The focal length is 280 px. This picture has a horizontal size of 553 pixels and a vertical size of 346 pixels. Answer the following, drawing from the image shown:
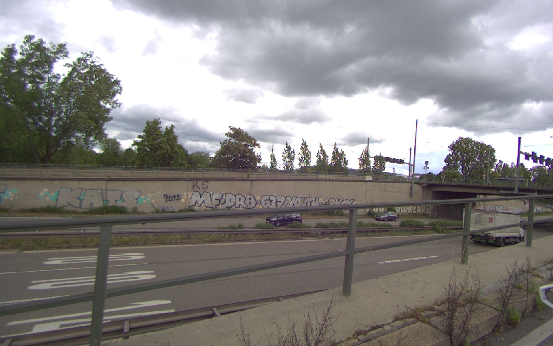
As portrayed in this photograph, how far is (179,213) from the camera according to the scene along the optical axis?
30460 mm

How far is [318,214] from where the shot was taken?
1609 inches

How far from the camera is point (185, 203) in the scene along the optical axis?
3273 centimetres

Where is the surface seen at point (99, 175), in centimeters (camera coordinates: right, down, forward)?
(-1786, 0, 2832)

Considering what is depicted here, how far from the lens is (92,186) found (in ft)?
92.3

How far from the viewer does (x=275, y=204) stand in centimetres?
3914

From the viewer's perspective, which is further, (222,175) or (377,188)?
(377,188)

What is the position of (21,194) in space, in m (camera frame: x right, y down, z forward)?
(-23.05, 1.64, 25.44)

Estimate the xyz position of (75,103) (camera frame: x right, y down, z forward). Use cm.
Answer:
(-3200, -1086, 4465)

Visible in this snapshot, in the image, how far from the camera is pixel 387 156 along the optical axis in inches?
3084

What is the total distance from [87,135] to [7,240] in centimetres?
3146

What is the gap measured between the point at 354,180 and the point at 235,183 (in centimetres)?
2167

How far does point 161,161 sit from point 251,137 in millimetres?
15126

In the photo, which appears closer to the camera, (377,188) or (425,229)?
(425,229)

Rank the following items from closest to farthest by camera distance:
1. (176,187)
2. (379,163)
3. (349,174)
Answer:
1. (176,187)
2. (349,174)
3. (379,163)

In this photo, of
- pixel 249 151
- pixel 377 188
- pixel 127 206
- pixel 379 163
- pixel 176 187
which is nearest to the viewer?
pixel 127 206

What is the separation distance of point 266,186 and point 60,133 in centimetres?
2840

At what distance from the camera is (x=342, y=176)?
151ft

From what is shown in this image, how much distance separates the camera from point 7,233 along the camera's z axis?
46.5 ft

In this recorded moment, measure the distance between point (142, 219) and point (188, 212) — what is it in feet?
21.1

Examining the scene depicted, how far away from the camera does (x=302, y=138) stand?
2209 inches

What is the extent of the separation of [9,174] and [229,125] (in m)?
27.4

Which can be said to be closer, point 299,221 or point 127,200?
point 299,221
